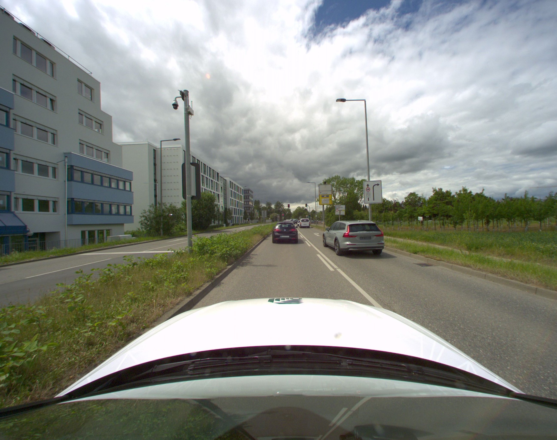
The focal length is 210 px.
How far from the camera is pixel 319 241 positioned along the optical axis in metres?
14.9

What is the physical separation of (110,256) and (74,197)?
67.9ft

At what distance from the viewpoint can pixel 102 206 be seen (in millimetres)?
27215

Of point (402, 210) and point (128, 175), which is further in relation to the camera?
point (128, 175)

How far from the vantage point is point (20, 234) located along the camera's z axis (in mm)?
17811

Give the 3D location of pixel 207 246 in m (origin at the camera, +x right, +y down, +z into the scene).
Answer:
(-2.52, 0.92, 7.01)

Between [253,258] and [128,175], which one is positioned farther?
[128,175]

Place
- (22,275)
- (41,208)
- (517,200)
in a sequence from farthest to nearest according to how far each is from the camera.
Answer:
(517,200) → (41,208) → (22,275)

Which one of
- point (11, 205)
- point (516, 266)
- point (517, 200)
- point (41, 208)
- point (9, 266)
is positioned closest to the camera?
point (516, 266)

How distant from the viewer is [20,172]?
1976 centimetres

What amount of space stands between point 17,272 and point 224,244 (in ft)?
23.9

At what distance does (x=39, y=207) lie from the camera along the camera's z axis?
21.3 m

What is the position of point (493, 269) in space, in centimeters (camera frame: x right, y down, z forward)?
(514, 123, 507)

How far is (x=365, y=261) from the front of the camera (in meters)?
7.33

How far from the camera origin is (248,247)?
9488 millimetres

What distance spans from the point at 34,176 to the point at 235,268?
1096 inches

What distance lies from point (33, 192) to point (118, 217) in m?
9.35

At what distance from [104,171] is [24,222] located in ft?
36.9

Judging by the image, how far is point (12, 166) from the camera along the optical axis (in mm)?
18920

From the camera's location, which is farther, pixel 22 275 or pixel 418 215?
pixel 418 215

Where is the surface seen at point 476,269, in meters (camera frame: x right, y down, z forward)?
(5.03, 1.29, 5.40)

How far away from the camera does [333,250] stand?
1015 centimetres

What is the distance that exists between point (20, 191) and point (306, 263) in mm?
28546
